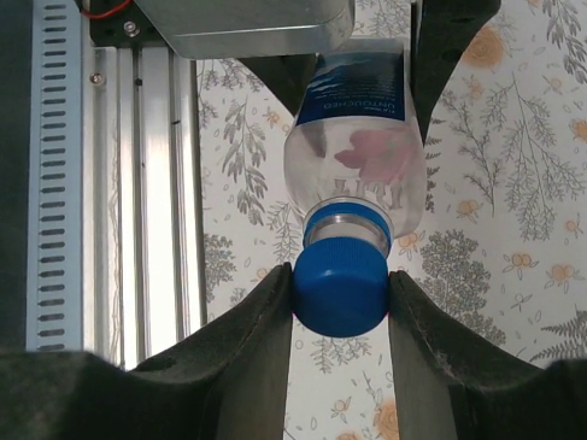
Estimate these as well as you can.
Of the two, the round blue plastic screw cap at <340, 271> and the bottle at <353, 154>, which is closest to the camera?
That would be the round blue plastic screw cap.
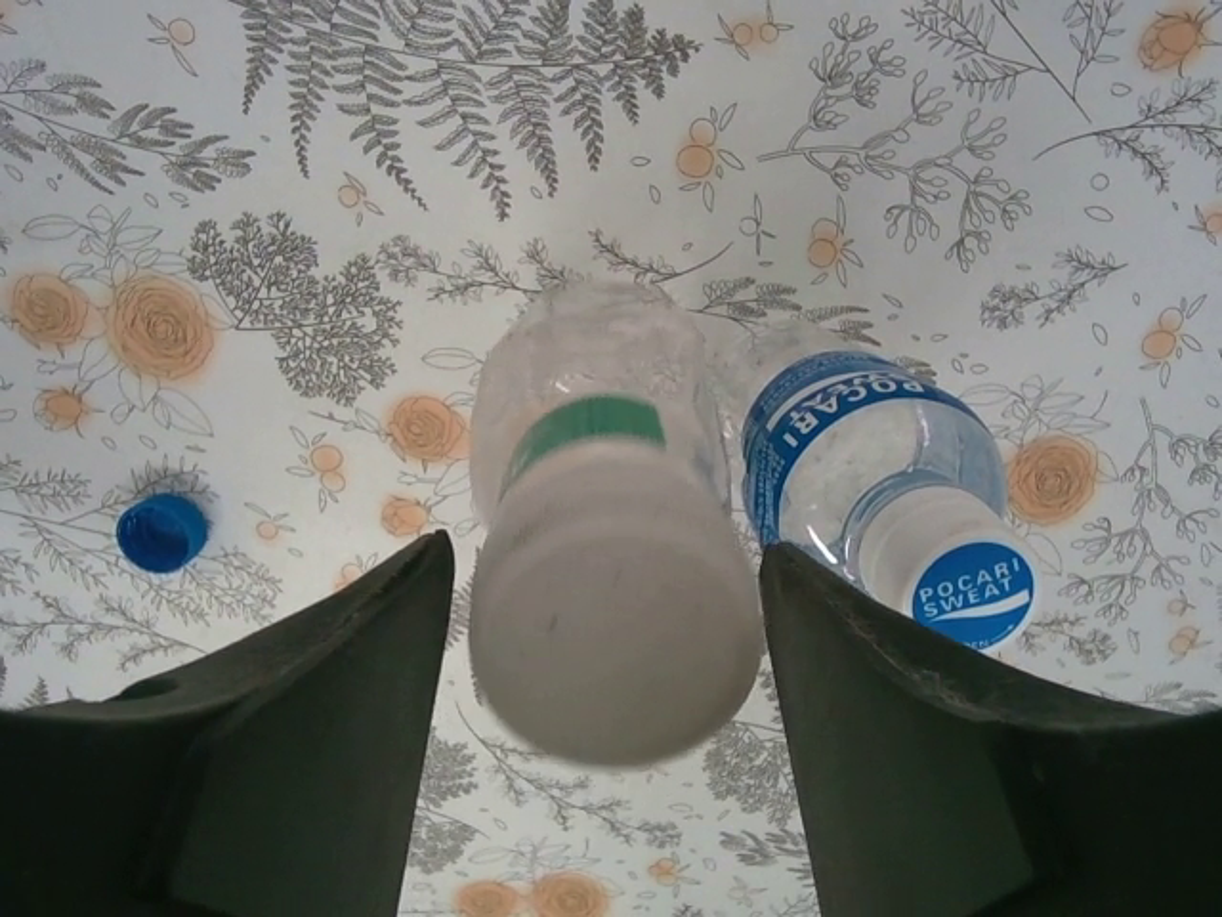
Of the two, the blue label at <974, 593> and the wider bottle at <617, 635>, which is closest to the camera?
That would be the wider bottle.
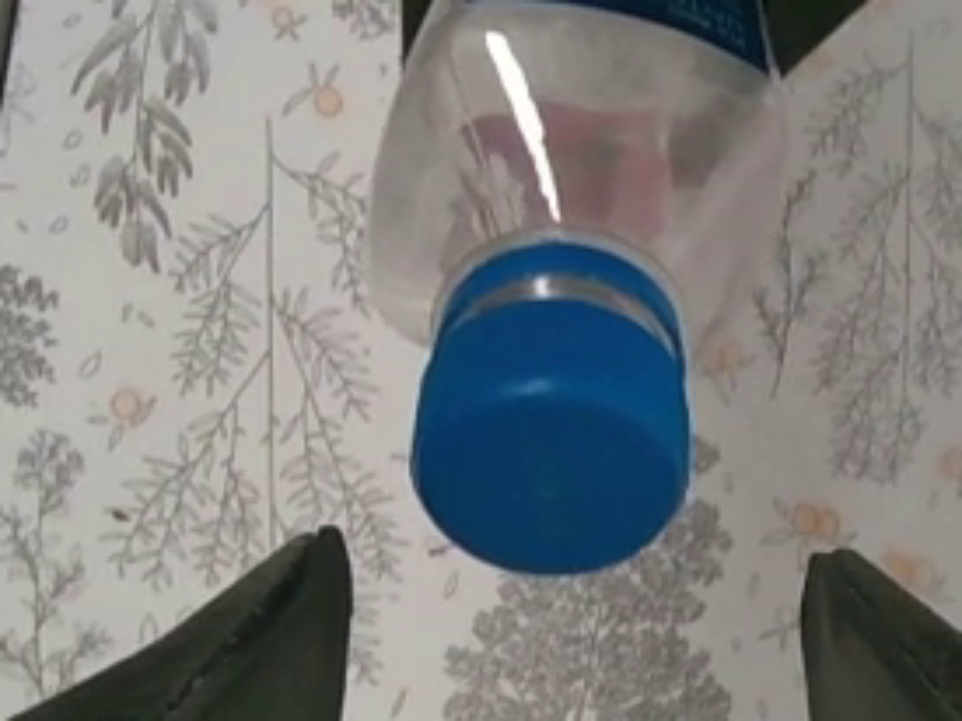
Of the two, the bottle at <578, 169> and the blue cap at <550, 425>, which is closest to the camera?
That would be the blue cap.
